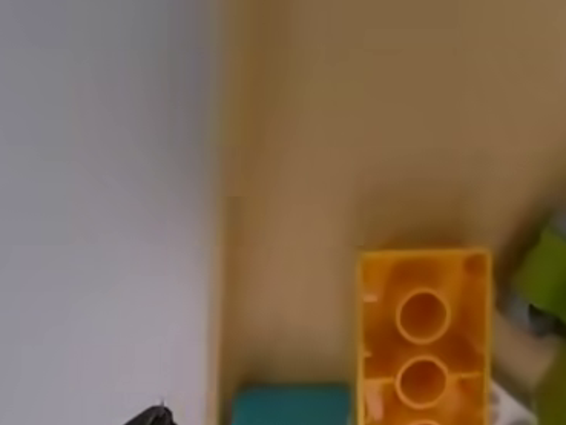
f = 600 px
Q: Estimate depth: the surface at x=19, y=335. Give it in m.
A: 0.163 metres.
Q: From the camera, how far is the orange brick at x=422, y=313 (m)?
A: 0.143 metres.
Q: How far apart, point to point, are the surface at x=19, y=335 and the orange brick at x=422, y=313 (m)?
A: 0.103 metres.
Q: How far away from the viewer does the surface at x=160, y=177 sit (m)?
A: 0.150 metres.
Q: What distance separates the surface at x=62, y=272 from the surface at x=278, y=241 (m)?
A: 0.054 metres.
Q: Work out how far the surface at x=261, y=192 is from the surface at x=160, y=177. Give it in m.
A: 0.024 metres.
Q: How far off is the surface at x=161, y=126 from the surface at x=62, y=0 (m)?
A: 0.033 metres.
